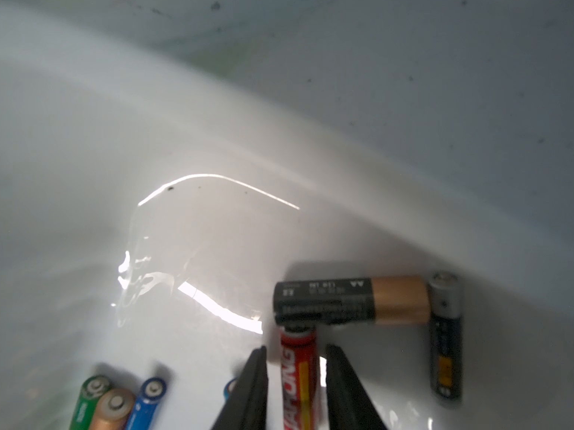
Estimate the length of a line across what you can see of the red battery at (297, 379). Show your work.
Physical size ≈ 1.2 cm
Edge pixels: (281, 379), (317, 379)
Size in pixels = 317 − 281 = 36 px
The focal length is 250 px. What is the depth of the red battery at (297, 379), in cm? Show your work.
Depth = focal length × physical size ÷ size in pixels = 250 × 1.2 ÷ 36 = 8.3 cm
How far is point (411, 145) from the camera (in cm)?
8.2
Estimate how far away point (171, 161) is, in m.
0.090
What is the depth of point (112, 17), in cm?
9.0
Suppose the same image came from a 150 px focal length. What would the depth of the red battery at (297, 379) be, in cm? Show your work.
Depth = focal length × physical size ÷ size in pixels = 150 × 1.2 ÷ 36 = 5.0 cm
